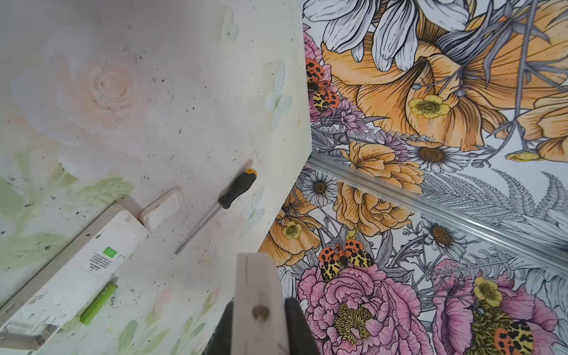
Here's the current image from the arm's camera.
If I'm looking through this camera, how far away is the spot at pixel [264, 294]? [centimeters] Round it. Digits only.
8
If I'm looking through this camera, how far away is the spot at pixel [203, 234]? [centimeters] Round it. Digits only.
40
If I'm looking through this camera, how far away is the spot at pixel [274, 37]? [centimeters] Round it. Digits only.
37
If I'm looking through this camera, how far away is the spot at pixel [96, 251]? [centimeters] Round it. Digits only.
21
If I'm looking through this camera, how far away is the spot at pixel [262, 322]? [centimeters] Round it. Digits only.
7
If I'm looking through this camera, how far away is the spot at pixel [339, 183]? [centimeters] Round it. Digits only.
83
